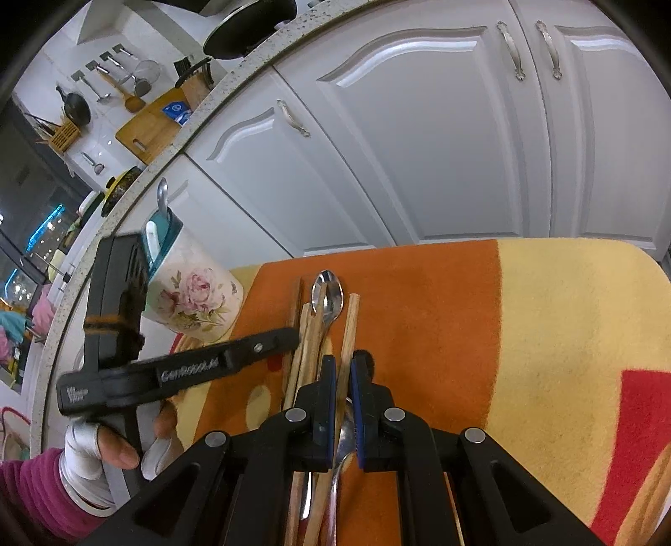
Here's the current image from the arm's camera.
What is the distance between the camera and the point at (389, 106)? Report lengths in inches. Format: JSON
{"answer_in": 14.5}
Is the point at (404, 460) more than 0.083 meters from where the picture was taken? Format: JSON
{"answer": false}
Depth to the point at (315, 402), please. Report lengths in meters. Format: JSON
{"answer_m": 0.088}
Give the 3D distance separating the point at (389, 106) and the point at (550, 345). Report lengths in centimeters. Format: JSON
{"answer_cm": 45.7}
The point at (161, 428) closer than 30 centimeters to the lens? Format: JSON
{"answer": true}
